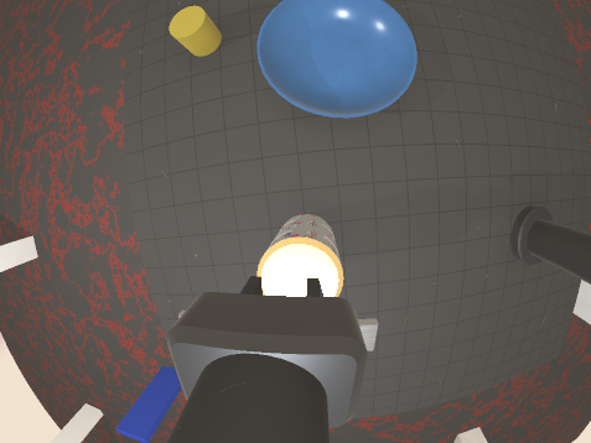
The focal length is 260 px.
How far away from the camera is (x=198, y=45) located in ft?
0.811

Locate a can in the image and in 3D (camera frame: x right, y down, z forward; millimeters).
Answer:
[301,259], at (4, 27, 186)

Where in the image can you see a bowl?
(337,52)

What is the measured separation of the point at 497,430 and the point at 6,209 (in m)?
4.693

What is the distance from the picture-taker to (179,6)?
10.39 inches

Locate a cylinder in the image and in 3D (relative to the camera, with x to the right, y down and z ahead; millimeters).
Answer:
(195, 31), at (-112, -210, 220)

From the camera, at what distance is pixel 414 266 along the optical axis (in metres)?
0.303

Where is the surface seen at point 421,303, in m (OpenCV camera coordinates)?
(0.170, 0.111, 0.311)

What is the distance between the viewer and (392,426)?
1.246 metres

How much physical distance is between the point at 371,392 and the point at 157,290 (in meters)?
0.371

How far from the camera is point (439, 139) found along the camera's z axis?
0.273m

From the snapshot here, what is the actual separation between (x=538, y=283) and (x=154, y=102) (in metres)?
0.652

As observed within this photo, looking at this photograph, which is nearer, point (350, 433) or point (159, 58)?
point (159, 58)

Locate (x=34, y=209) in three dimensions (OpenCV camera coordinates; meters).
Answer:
(-1.899, -0.095, 1.207)

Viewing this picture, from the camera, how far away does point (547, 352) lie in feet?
1.014

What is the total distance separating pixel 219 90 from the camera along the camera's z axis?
0.285 m

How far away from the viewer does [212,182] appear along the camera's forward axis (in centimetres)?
30.6

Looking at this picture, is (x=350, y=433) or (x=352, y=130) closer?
(x=352, y=130)

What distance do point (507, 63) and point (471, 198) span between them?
0.723 ft
